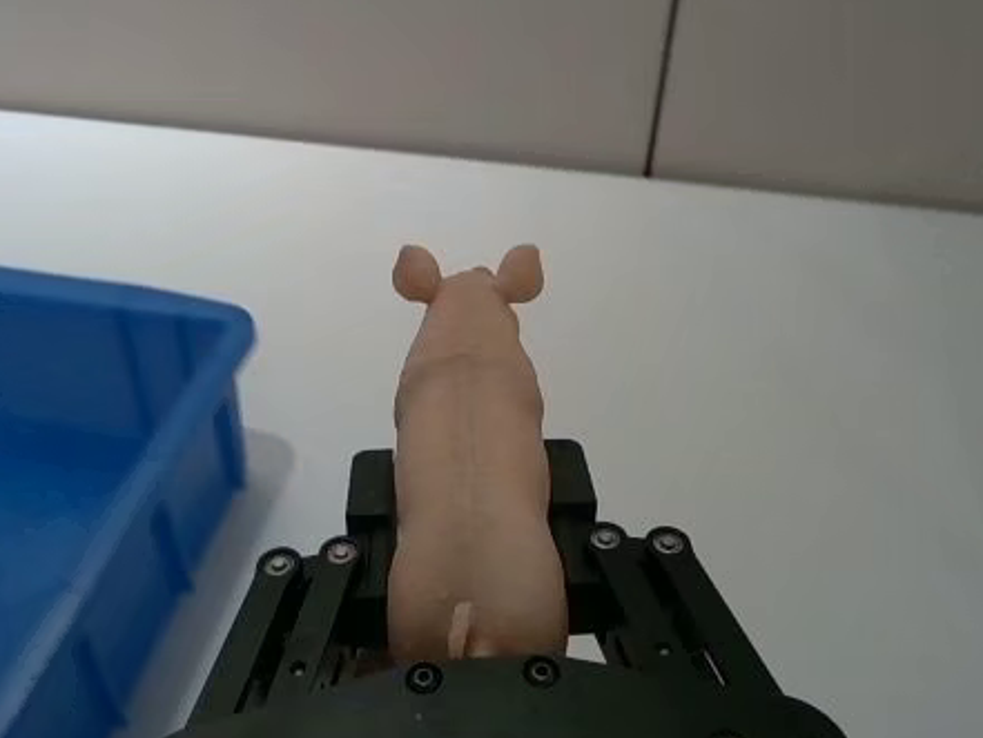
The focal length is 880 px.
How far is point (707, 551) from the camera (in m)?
0.319
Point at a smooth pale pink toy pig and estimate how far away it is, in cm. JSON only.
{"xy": [478, 578], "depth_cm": 13.3}
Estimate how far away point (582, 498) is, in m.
0.154
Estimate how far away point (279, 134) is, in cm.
57.8
